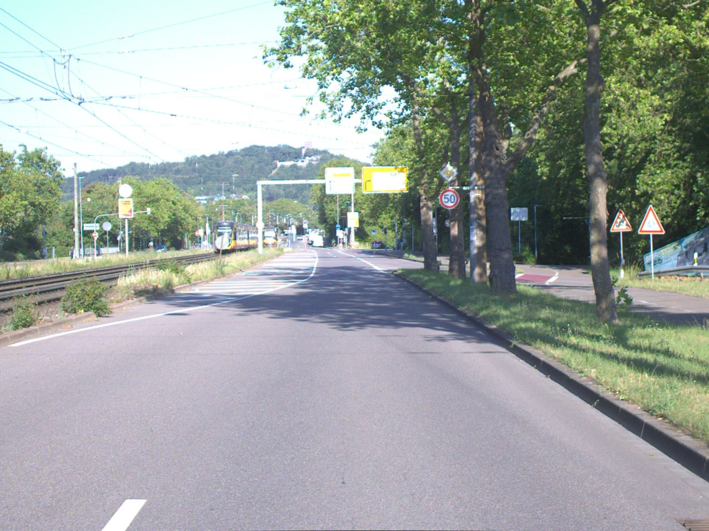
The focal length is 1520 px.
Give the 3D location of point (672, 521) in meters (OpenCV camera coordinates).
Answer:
(1.77, 1.41, 8.43)

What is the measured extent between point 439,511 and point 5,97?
39234mm

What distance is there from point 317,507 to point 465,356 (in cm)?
1147

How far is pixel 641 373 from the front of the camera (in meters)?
15.1

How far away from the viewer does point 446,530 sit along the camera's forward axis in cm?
815

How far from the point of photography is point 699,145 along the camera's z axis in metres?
68.2

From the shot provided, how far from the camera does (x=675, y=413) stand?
11.8 meters

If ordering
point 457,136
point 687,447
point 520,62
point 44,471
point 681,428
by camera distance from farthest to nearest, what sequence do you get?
point 457,136, point 520,62, point 681,428, point 687,447, point 44,471

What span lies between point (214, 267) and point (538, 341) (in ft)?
118

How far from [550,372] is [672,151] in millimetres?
53708

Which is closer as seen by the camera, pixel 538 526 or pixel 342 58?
pixel 538 526

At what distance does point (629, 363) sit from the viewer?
53.2 ft

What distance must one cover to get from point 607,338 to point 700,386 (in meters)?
7.03

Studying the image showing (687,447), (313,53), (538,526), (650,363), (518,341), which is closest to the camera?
(538,526)

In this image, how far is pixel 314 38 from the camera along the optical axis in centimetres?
4855

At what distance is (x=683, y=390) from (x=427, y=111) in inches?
1845

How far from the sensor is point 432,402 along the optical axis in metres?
14.6

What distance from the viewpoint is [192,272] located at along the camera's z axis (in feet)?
156

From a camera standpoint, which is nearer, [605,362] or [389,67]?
[605,362]

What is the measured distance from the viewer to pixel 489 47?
116 feet

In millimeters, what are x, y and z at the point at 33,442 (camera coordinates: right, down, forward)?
(-2402, 1318, 11395)

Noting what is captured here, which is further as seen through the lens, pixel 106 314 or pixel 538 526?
pixel 106 314

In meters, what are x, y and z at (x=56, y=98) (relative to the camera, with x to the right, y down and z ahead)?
(-8.98, -5.03, 45.85)
